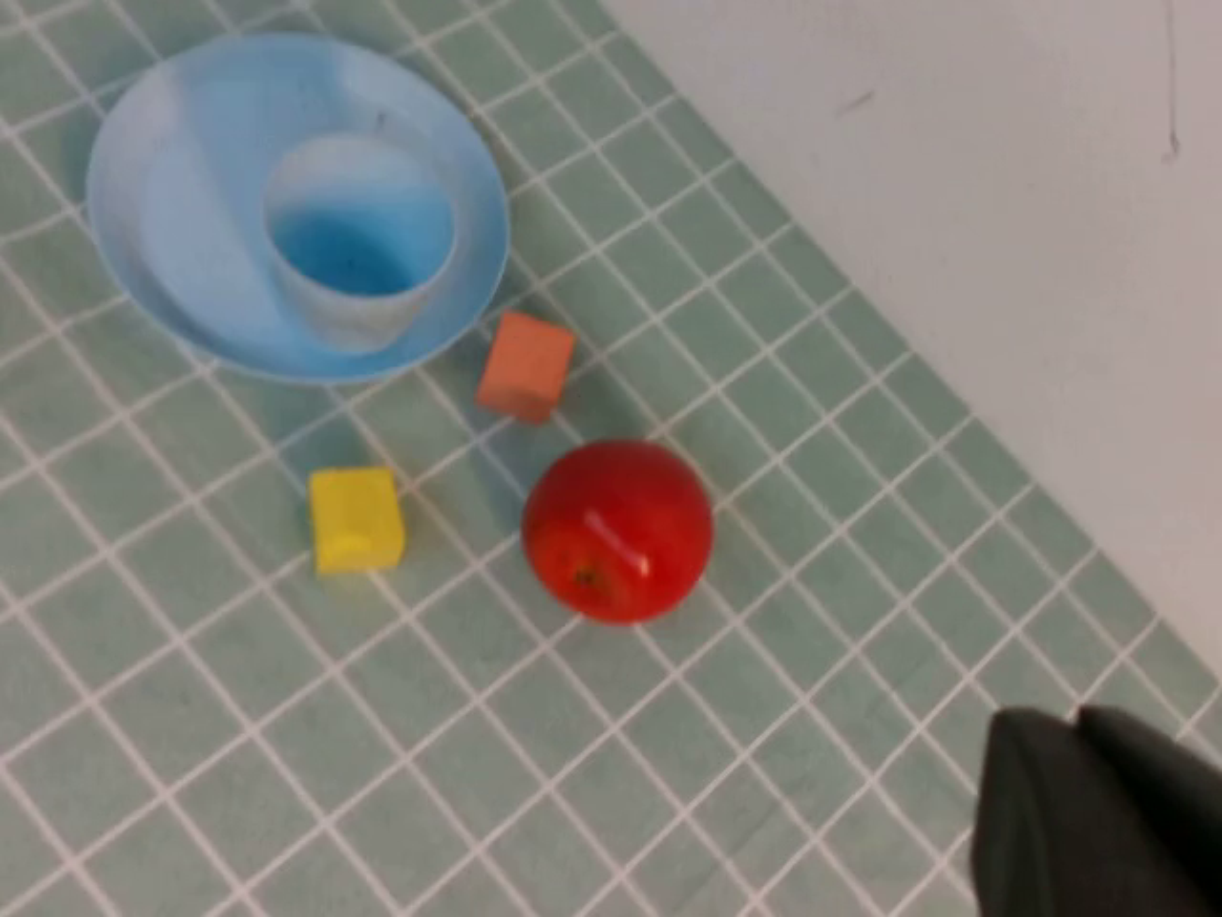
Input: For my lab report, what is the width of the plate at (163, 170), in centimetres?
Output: 19.3 centimetres
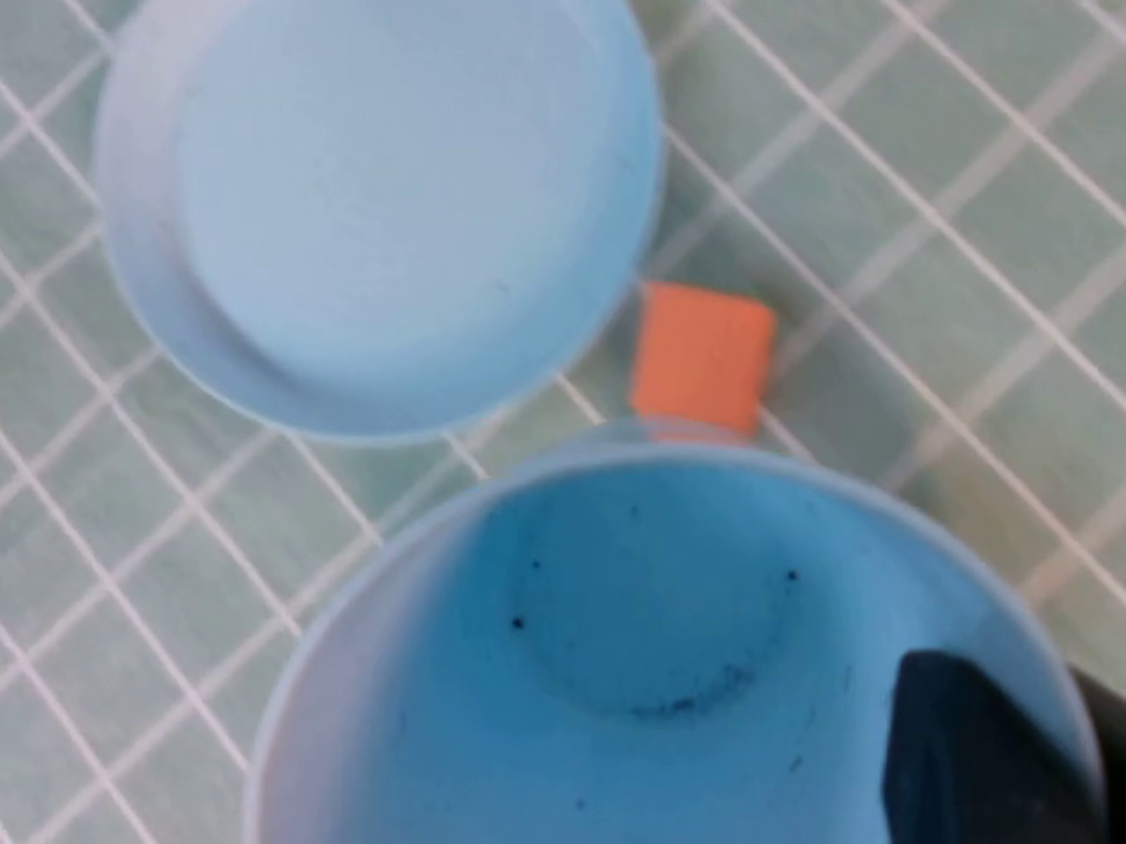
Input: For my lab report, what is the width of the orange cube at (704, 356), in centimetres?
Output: 4.0 centimetres
